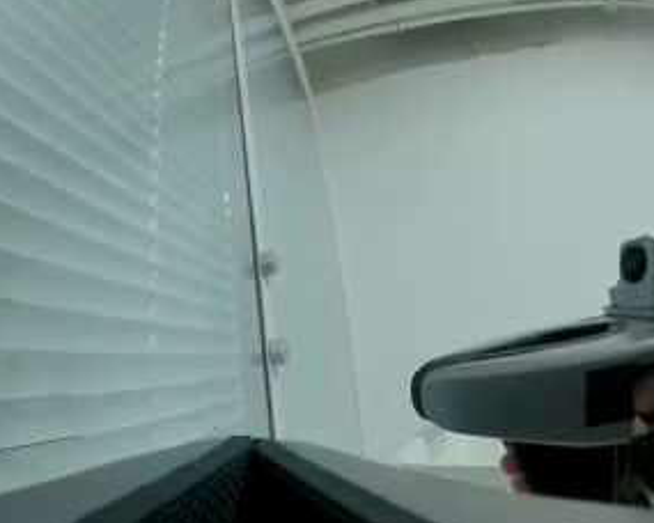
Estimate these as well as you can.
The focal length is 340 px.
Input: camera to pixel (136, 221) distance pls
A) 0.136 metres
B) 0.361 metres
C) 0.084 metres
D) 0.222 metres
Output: D
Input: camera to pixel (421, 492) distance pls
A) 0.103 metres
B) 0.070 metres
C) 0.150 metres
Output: B
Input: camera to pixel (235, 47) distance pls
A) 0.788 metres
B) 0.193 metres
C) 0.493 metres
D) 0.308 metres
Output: C
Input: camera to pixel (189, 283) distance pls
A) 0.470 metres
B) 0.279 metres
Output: B
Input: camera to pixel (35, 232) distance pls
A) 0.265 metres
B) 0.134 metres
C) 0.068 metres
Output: B
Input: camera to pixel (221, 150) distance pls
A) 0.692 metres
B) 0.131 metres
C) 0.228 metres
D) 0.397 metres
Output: D
